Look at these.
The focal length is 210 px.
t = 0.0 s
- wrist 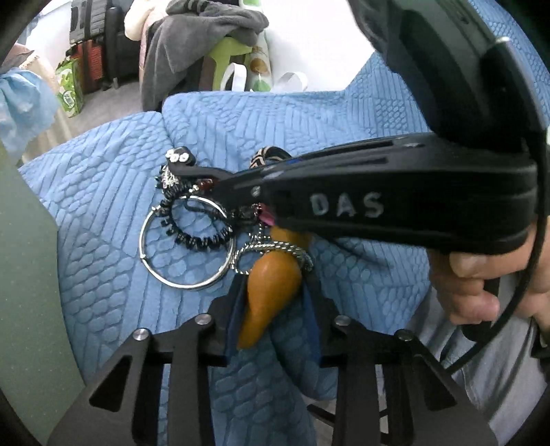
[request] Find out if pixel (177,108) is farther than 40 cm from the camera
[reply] No
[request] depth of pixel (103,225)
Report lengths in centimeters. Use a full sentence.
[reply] The range from the camera to pixel (103,225) is 11.5 cm.
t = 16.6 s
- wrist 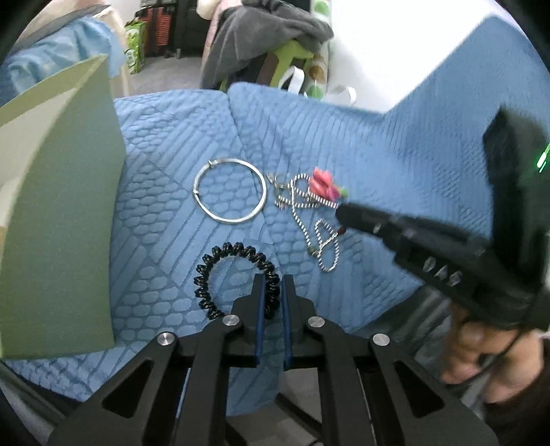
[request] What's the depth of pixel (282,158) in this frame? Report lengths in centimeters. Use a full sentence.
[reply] Pixel (282,158) is at a depth of 21.9 cm.
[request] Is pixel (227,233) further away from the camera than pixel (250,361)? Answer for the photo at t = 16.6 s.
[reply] Yes
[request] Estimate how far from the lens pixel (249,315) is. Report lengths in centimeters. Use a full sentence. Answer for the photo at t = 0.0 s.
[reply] The range from the camera to pixel (249,315) is 9.8 cm.
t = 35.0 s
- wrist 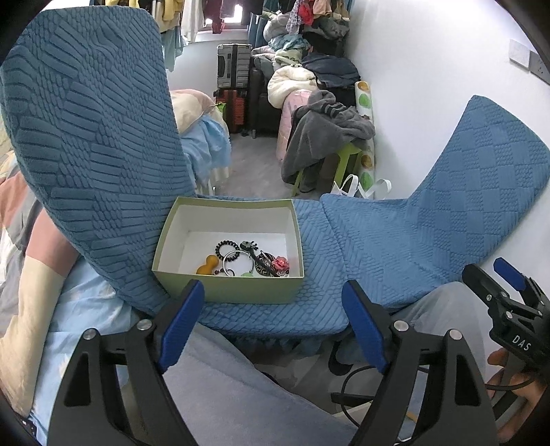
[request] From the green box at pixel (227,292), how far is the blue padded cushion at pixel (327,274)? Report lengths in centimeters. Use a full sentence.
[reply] The distance separating the green box at pixel (227,292) and the blue padded cushion at pixel (327,274) is roughly 21.6 cm.
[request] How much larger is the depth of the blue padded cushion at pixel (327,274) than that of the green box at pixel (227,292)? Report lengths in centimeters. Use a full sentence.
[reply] Behind the green box at pixel (227,292), at a greater camera distance, sits the blue padded cushion at pixel (327,274), by 10.2 cm.
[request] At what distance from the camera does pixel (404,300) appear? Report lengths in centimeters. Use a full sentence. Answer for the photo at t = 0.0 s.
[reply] Pixel (404,300) sits 15.4 cm from the camera.
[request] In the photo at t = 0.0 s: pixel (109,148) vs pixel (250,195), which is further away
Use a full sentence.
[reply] Of pixel (109,148) and pixel (250,195), the one farther from the camera is pixel (109,148).
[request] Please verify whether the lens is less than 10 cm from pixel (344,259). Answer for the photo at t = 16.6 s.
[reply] No
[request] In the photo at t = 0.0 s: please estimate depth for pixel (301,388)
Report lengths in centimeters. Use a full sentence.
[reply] Looking through the camera, pixel (301,388) is about 9.9 cm away.
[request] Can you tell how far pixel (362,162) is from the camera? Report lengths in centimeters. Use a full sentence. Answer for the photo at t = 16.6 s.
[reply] Pixel (362,162) sits 28.1 cm from the camera.
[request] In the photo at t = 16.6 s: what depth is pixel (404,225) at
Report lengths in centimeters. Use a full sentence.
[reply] The camera sees pixel (404,225) at a depth of 10.2 cm.
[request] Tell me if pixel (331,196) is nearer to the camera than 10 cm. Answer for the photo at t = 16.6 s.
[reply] No
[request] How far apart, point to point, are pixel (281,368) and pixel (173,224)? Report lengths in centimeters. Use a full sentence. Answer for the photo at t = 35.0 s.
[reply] In the real scene, pixel (281,368) and pixel (173,224) are separated by 60.9 cm, point to point.
